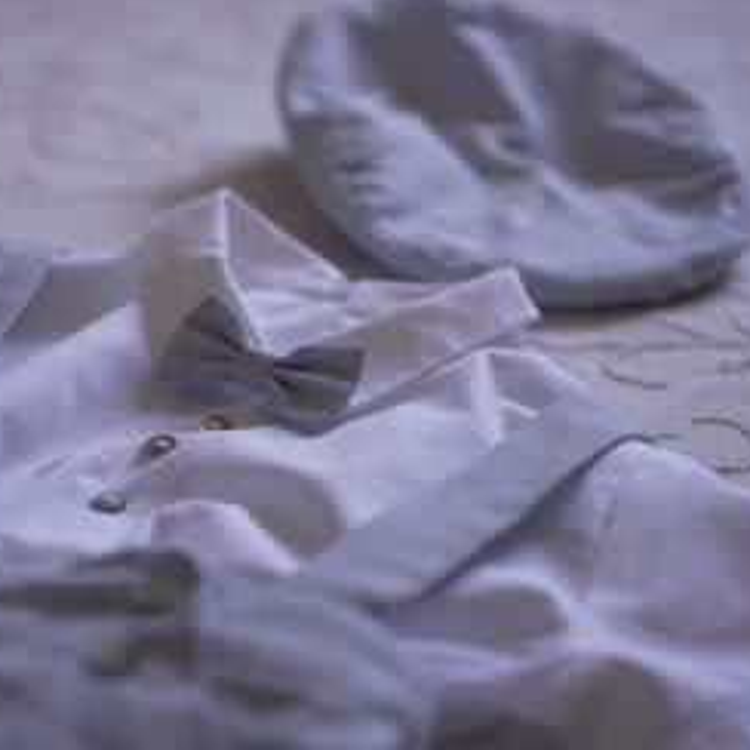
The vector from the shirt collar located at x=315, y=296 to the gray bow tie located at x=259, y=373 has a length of 6.5 cm.
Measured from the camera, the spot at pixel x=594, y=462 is 48.2 cm away.
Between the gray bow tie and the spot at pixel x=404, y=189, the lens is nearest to the gray bow tie.
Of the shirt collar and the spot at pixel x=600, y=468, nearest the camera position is the spot at pixel x=600, y=468.
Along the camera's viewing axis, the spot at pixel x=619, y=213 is 68.5 cm out.
